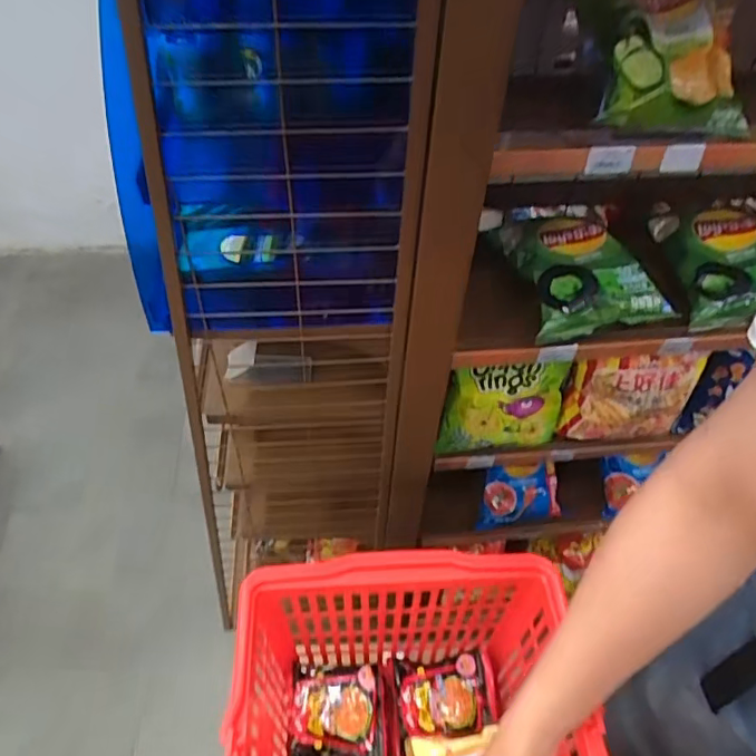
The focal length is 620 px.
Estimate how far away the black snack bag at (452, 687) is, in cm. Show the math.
Edges: (396, 690), (495, 690)
Physical size: about 10.3 cm
Size in pixels = 495 - 396 = 99 px
Distance = focal length * physical size / size in pixels = 620 * 10.3 / 99 = 64.5 cm
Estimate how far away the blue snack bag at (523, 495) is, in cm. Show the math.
Edges: (479, 506), (560, 507)
Physical size: about 14.0 cm
Size in pixels = sqrt((560 - 479)^2 + (507 - 506)^2) = 81 px
Distance = focal length * physical size / size in pixels = 620 * 14.0 / 81 = 107.2 cm
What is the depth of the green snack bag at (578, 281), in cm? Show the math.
Edges: (536, 341), (673, 309)
Physical size: about 17.0 cm
Size in pixels = sqrt((673 - 536)^2 + (341 - 309)^2) = 141 px
Distance = focal length * physical size / size in pixels = 620 * 17.0 / 141 = 74.8 cm
